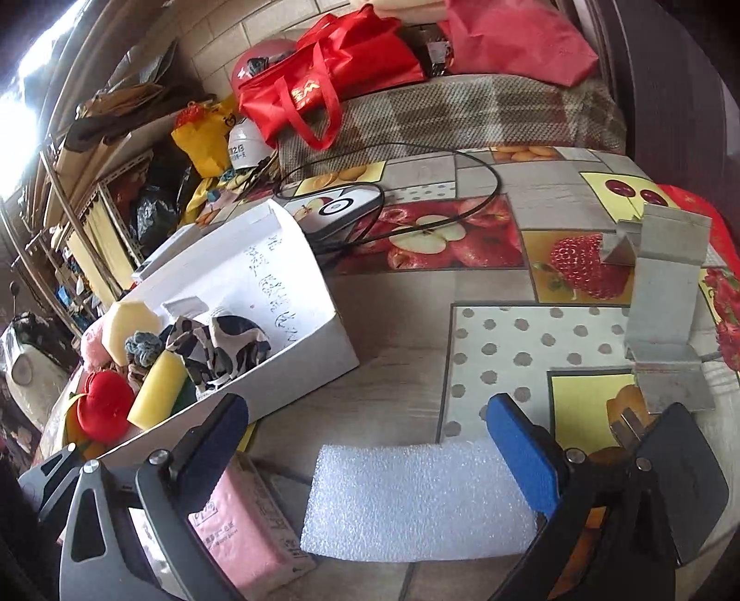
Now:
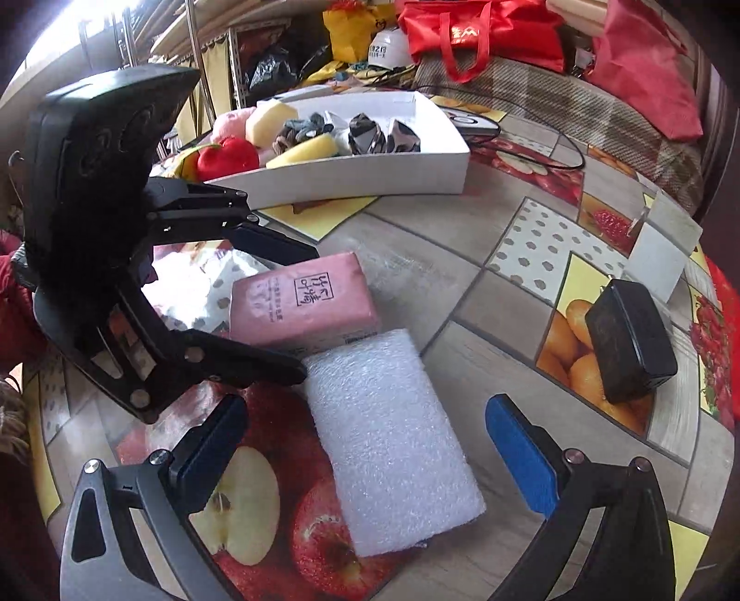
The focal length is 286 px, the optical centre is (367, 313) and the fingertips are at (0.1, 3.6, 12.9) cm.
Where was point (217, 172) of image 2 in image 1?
[94, 432]
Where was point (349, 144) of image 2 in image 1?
[188, 368]
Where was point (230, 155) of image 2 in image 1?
[96, 405]
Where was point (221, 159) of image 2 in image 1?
[91, 413]
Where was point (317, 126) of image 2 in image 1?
[155, 342]
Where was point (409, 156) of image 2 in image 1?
[251, 376]
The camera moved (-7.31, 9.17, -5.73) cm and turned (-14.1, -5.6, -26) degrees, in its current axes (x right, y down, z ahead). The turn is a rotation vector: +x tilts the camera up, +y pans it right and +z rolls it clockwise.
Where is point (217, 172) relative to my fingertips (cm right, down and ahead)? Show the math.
Same point in image 1: (94, 432)
Lens distortion: too large to triangulate
Estimated depth ≈ 22.1 cm
Right of the camera ≈ -14.3 cm
Down from the camera ≈ -13.5 cm
Offset = (right, down, depth) − fingertips = (-14.3, -13.5, 22.1) − (0.1, 3.6, 12.9) = (-14.4, -17.1, 9.2) cm
Between the fingers? no
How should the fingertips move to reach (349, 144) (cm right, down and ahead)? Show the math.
Same point in image 1: (188, 368)
Lens distortion: too large to triangulate
Estimated depth ≈ 21.1 cm
Right of the camera ≈ -1.4 cm
Down from the camera ≈ -14.3 cm
Offset = (right, down, depth) − fingertips = (-1.4, -14.3, 21.1) − (0.1, 3.6, 12.9) = (-1.5, -17.9, 8.2) cm
Between the fingers? no
